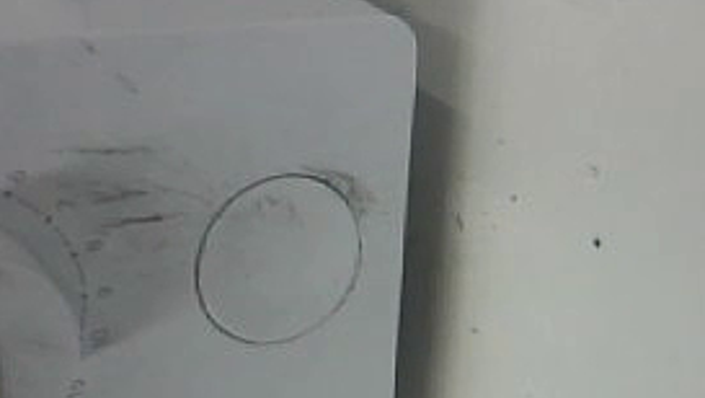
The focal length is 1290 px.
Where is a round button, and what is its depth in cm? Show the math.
Location: (280, 259)
Opposite edges: (214, 325), (342, 197)
Span in the image = sqrt((342 - 214)^2 + (325 - 197)^2) = 181 px
Actual span: about 3.5 cm
Distance from the camera = focal length * actual span / span in the image = 1290 * 3.5 / 181 = 24.9 cm
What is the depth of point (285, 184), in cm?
24.5
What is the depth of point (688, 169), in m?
0.216
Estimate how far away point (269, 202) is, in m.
0.244
